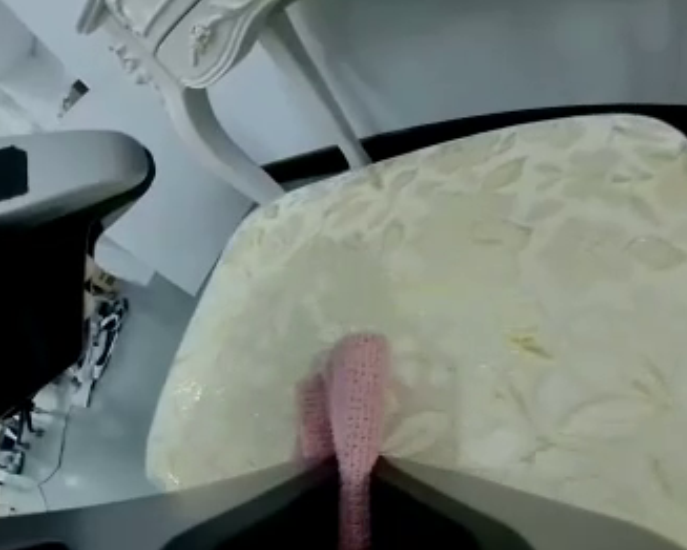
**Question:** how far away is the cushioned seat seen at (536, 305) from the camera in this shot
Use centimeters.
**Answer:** 10

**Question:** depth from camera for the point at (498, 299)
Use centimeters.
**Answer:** 11

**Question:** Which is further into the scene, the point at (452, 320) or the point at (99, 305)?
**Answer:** point at (99, 305)

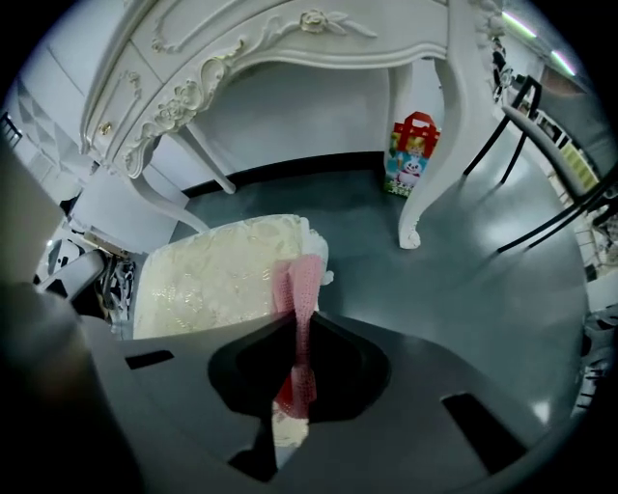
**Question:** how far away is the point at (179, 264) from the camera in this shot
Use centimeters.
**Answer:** 16

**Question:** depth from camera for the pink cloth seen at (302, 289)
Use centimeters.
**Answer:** 10

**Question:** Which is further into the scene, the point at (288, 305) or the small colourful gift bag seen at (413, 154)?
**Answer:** small colourful gift bag seen at (413, 154)

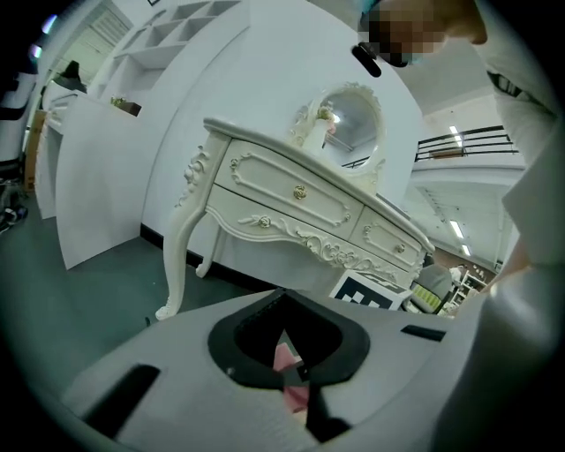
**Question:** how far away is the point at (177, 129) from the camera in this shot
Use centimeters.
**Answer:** 59

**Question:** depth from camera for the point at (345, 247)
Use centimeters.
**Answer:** 37

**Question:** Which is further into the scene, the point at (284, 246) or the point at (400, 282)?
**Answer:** point at (284, 246)

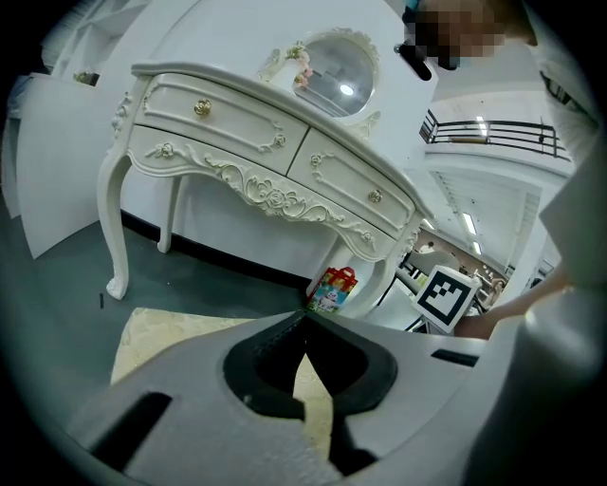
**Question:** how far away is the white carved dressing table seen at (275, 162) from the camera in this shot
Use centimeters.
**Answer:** 27

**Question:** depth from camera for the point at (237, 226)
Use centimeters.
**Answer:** 73

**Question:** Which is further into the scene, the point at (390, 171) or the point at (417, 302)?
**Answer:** point at (390, 171)

